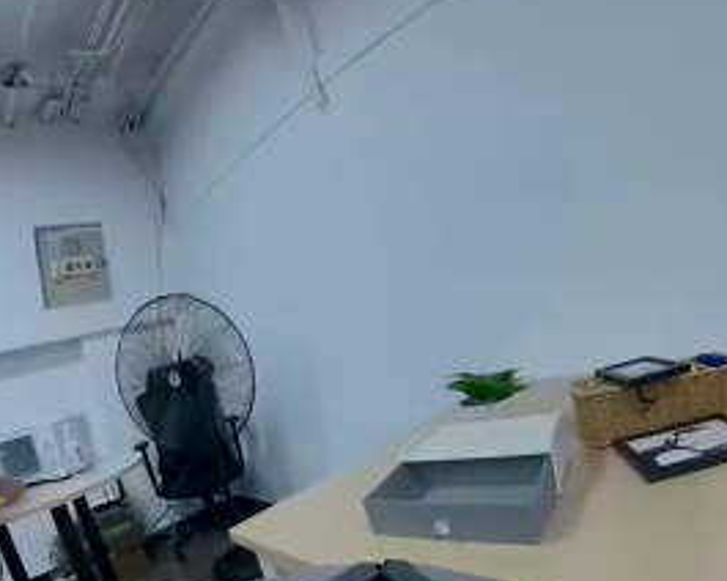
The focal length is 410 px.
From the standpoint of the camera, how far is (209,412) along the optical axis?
1969 millimetres

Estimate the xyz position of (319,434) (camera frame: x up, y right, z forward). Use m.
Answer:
(-0.723, -0.229, 2.005)

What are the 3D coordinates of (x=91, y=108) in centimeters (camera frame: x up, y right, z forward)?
(133.0, -188.9, 261.3)

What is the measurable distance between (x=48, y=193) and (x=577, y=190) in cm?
300.5

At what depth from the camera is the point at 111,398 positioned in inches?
96.18

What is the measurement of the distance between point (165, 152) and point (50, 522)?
99.33 inches

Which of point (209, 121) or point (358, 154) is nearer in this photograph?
point (358, 154)

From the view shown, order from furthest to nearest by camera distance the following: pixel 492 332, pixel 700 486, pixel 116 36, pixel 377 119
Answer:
pixel 116 36 > pixel 377 119 > pixel 492 332 > pixel 700 486

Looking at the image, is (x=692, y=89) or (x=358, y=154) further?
(x=358, y=154)

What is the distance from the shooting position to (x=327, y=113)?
1.767m

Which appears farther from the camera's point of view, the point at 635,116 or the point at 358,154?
the point at 358,154

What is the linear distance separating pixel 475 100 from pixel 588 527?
130.9 centimetres

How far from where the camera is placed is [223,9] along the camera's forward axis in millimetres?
2181

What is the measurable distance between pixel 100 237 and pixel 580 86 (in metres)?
2.853

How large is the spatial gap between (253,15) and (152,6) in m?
0.632

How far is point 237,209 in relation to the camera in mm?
2276

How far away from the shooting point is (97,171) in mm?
2696

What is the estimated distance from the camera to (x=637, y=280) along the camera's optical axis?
1036mm

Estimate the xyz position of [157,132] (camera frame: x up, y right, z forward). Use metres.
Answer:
(1.186, -1.496, 2.884)

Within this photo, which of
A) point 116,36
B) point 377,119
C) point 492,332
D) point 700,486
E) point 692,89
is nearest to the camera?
point 700,486

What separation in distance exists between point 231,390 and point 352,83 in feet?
5.068

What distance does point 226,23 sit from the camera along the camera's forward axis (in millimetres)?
2215

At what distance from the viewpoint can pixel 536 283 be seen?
4.068 ft
